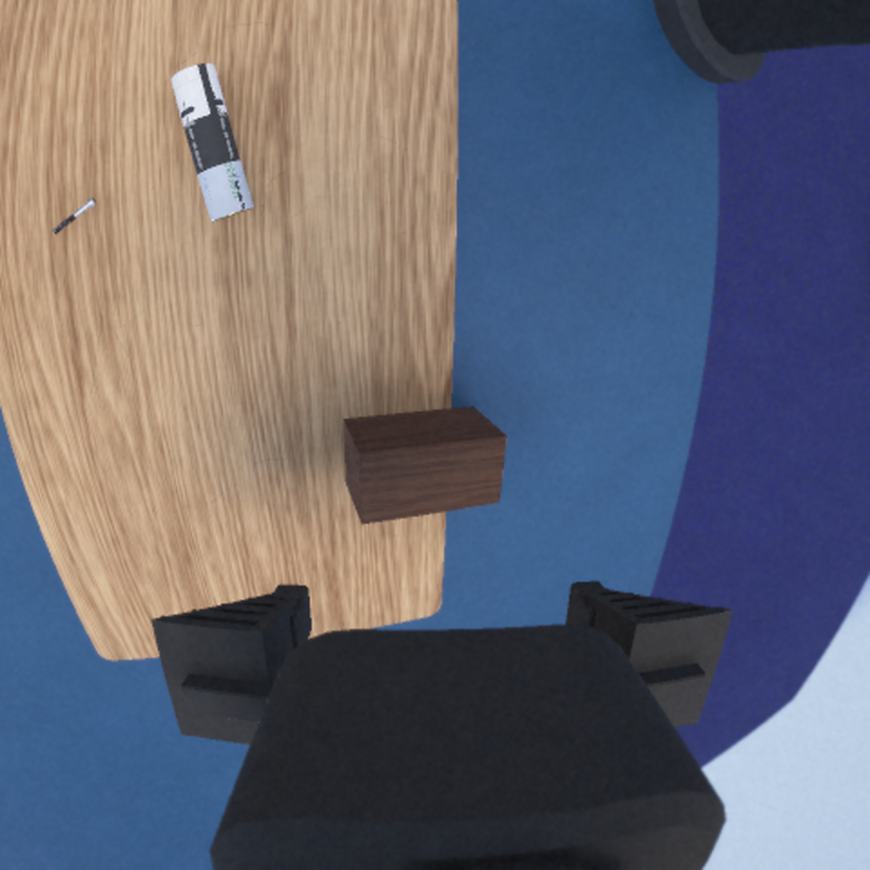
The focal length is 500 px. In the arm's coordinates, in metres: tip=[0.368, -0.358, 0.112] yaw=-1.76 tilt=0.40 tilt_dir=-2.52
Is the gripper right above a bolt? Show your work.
Bolt: at (77, 214)
Spot straight below the gripper: (381, 492)
Offset right in the picture ≈ -0.120 m
Offset up in the picture ≈ 0.129 m
Picture right, in the arm's axes = (cos(yaw), sin(yaw)) = (cos(-1.76), sin(-1.76)) = (-0.188, -0.982)
Picture up, in the arm's axes = (-sin(yaw), cos(yaw)) = (0.982, -0.188)
Move = offset right × picture right + offset up × picture up = -0.120 × (-0.188, -0.982) + 0.129 × (0.982, -0.188) = (0.149, 0.094) m
Target = tip + move = (0.368, -0.358) + (0.149, 0.094) = (0.517, -0.264) m
Distance to move = √(0.149² + 0.094²) = 0.176 m
Lined up (within 0.02 m)? 0.176 ≥ 0.02, so no
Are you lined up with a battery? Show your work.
Battery: at (211, 142)
Spot straight below the gripper: (381, 492)
Offset right in the picture ≈ -0.059 m
Offset up in the picture ≈ 0.148 m
Picture right, in the arm's axes = (cos(yaw), sin(yaw)) = (cos(-1.76), sin(-1.76)) = (-0.188, -0.982)
Picture up, in the arm's axes = (-sin(yaw), cos(yaw)) = (0.982, -0.188)
Move = offset right × picture right + offset up × picture up = -0.059 × (-0.188, -0.982) + 0.148 × (0.982, -0.188) = (0.156, 0.030) m
Target = tip + move = (0.368, -0.358) + (0.156, 0.030) = (0.524, -0.328) m
Distance to move = √(0.156² + 0.030²) = 0.159 m
Lined up (within 0.02 m)? 0.159 ≥ 0.02, so no
